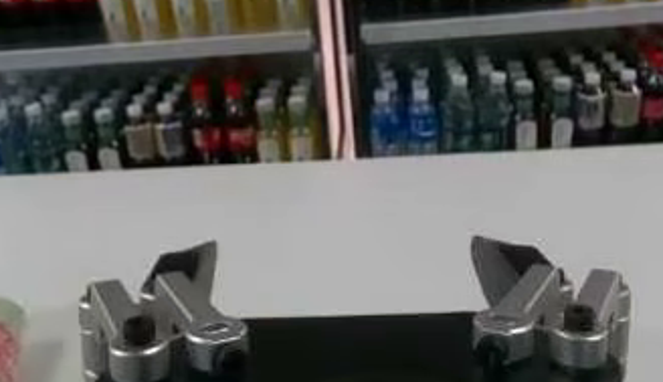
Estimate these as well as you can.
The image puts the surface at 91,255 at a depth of 19.7 in.
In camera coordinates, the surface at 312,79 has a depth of 61.4 in.
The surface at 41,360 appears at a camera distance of 15.7 in.
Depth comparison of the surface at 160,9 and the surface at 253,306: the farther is the surface at 160,9.
